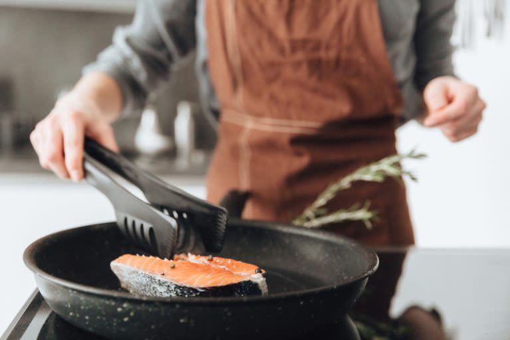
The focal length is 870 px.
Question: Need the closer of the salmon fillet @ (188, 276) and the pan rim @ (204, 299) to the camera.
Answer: The pan rim.

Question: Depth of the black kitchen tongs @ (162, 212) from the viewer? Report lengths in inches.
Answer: 28.0 inches.

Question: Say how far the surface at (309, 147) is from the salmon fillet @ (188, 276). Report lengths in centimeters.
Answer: 40.8 centimeters.

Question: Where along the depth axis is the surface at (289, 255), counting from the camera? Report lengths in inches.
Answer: 31.9 inches.

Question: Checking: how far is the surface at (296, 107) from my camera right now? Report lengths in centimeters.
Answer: 106.7 centimeters.

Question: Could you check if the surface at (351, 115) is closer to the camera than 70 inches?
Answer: Yes.

